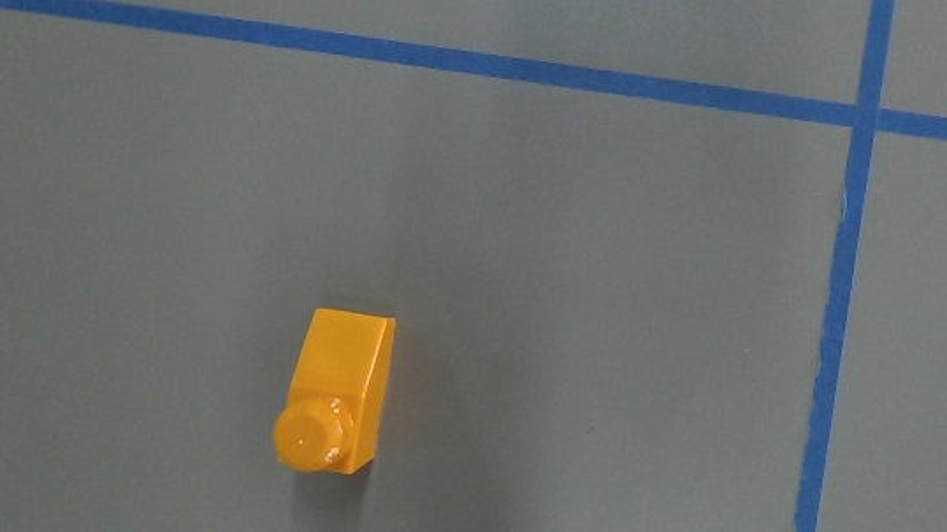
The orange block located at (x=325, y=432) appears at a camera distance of 30.8 centimeters.
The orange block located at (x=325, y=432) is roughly 4.0 centimeters across.
